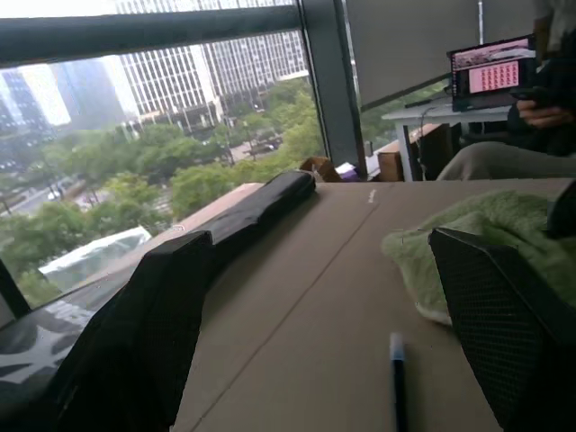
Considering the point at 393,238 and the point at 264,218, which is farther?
the point at 264,218

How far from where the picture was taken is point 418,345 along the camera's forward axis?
0.934 feet

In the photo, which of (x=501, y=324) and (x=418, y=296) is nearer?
(x=501, y=324)

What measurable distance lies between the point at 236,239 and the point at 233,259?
2.9cm

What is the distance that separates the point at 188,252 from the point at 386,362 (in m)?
0.243

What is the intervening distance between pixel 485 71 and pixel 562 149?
33.91 inches

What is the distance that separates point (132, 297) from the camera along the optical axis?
66mm

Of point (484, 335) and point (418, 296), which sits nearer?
point (484, 335)

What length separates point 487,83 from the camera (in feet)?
5.064

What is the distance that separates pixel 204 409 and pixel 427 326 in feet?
0.642

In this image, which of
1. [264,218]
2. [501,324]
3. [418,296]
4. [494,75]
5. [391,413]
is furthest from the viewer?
[494,75]

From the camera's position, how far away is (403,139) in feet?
4.721

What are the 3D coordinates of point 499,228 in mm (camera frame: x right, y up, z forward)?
(200, -10, 331)

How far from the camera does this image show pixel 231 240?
50.7 centimetres

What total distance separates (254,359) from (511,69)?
5.564ft

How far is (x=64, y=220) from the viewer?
3.137 feet

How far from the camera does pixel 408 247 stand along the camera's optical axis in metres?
0.375

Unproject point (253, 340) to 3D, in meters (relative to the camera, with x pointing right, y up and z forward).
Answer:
(-0.033, -0.119, 0.339)

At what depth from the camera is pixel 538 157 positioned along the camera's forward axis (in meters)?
0.871

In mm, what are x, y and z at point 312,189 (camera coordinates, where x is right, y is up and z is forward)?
(48, 54, 693)

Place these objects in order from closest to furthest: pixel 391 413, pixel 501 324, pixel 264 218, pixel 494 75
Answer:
pixel 501 324
pixel 391 413
pixel 264 218
pixel 494 75

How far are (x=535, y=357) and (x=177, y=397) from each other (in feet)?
0.227

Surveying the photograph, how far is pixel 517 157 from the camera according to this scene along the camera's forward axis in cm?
88.1
